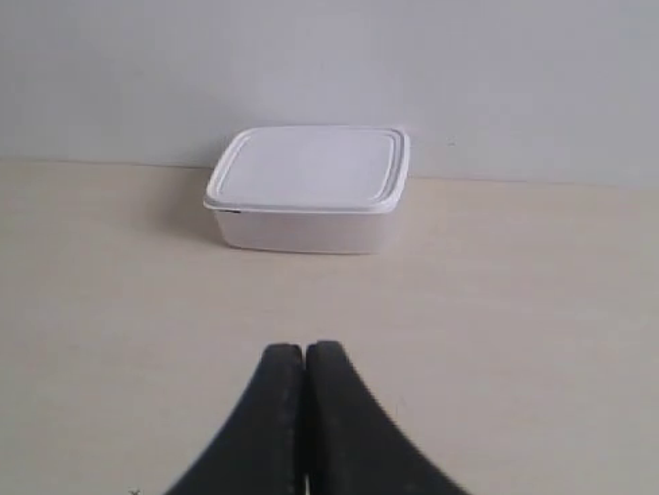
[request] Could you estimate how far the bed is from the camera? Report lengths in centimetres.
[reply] Not found.
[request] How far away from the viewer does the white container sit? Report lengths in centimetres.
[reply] 62.9
